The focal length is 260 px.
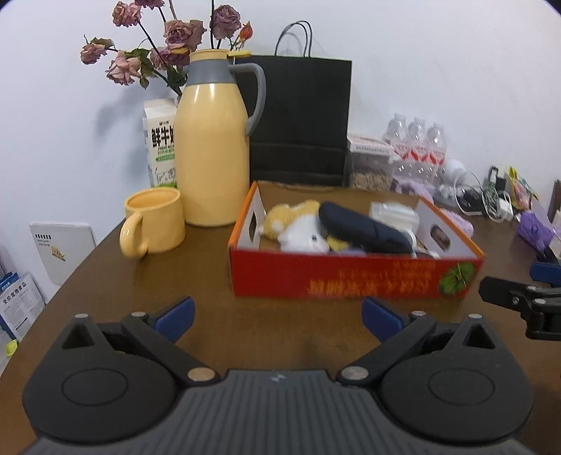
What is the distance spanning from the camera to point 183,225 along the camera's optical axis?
16.29 inches

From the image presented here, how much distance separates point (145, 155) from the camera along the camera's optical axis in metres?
0.66

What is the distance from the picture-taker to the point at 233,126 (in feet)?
1.31

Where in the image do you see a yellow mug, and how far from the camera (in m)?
(153, 222), 0.355 m

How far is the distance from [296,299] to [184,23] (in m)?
0.49

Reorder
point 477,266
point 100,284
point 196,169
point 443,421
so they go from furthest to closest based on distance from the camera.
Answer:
point 196,169 → point 100,284 → point 477,266 → point 443,421

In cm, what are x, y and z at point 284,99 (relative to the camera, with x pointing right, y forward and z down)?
(1.2, 50.7, -28.6)

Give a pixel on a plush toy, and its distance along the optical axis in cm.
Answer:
(298, 224), 34.4 cm

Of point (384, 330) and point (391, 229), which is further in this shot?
point (391, 229)

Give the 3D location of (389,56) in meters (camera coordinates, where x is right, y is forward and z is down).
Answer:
(0.290, 0.526, -0.466)

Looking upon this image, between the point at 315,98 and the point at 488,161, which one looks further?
the point at 488,161

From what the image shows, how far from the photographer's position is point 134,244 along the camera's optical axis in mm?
327

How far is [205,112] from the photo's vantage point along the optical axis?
0.38 m

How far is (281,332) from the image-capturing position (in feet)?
0.85

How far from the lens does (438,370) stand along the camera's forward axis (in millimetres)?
53

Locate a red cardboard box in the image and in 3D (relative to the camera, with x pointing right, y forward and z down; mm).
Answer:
[337,277], at (64, 281, 48)

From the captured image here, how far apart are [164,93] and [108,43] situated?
0.750 ft

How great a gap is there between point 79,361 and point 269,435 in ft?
0.18

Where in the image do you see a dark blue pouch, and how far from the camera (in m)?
(364, 226), 0.320 m

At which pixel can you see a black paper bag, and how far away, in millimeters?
(301, 118), 523 millimeters

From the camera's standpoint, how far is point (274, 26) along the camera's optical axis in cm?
50.3

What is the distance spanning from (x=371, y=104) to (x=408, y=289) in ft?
1.69
